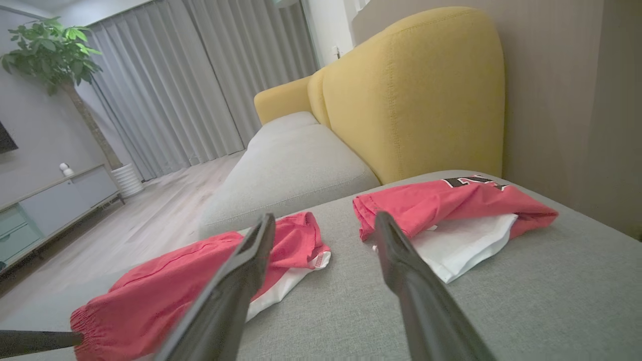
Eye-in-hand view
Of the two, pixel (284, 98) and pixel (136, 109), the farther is pixel (136, 109).
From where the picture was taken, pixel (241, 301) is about 72 millimetres away.
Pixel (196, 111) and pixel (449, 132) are 3863 millimetres apart.
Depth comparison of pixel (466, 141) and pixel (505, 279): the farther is pixel (466, 141).
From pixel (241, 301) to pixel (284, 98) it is 3016 millimetres.
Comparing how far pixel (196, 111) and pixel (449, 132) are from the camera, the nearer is pixel (449, 132).
